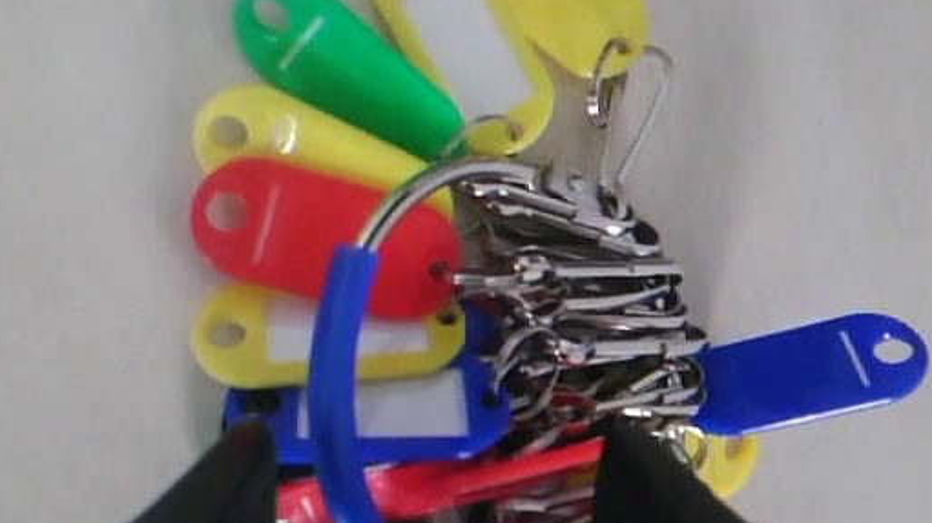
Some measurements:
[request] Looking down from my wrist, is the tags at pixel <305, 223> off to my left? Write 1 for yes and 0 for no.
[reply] 1
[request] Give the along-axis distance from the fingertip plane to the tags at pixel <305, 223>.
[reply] 4.6 cm
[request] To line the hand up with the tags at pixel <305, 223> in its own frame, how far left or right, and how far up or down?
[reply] 2.4 cm to the left, then 2.2 cm up
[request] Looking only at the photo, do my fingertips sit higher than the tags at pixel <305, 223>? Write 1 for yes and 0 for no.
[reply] 0
